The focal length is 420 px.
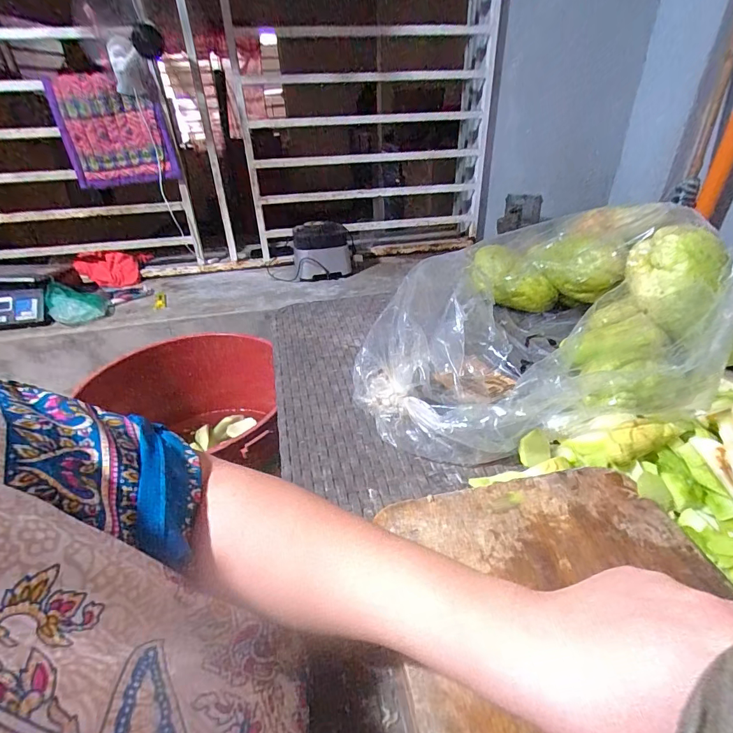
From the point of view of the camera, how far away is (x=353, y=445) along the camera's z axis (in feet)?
1.480

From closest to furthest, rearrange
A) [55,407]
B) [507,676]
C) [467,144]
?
1. [507,676]
2. [55,407]
3. [467,144]

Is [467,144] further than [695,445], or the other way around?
[467,144]

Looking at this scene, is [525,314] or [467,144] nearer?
[525,314]

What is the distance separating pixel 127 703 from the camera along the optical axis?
0.508 feet

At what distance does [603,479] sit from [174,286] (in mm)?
1542

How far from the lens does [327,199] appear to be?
1.607 m

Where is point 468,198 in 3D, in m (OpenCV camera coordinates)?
(0.436, -0.716, 1.771)

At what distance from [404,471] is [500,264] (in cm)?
39.0

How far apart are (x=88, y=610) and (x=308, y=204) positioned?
5.355 ft

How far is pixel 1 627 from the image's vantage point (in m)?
0.147

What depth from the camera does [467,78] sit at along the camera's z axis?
5.020 ft

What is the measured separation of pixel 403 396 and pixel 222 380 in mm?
777

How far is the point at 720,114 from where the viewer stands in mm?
1295

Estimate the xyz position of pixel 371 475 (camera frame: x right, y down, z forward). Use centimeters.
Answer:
(0.5, 10.8, 41.5)

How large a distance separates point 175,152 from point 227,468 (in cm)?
138.9

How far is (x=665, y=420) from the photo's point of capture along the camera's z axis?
391 mm

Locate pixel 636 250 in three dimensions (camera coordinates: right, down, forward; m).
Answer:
(0.323, -0.139, 0.497)

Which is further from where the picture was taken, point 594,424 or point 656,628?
point 594,424

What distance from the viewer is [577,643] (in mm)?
175

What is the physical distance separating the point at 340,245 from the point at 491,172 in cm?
71.0

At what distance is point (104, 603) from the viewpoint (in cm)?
18.0

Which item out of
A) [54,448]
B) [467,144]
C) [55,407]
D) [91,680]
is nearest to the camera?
[91,680]
